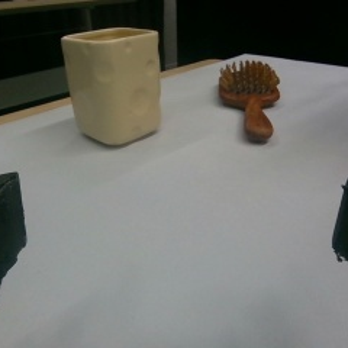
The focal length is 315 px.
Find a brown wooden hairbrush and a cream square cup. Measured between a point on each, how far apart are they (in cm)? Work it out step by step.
Brown wooden hairbrush: pixel (248, 97), depth ≈ 41.4 cm
Cream square cup: pixel (113, 86), depth ≈ 30.6 cm
Gap across the image ≈ 16.7 cm
Depth gap = 41.4 - 30.6 = 10.8 cm
Straight-line distance = √(gap across the image² + depth gap²) = √(16.7² + 10.8²) = 19.9 cm
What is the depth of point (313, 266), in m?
0.19
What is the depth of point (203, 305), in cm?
17.3
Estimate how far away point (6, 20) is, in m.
1.55
